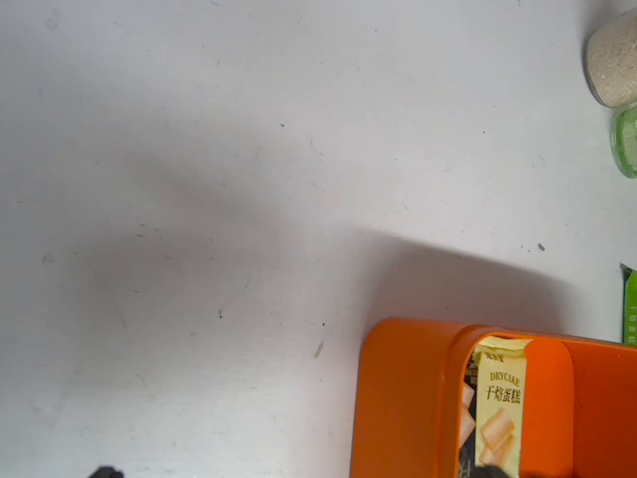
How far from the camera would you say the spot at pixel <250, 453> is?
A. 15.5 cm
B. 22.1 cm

A

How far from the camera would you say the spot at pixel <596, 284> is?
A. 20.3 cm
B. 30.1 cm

B

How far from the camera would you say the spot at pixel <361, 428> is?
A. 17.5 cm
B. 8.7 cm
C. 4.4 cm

A

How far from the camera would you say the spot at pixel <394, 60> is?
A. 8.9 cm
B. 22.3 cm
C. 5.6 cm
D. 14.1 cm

B

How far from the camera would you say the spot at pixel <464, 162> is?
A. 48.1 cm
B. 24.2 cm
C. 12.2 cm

B

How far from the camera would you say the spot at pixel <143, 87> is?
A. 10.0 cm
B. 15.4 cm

B

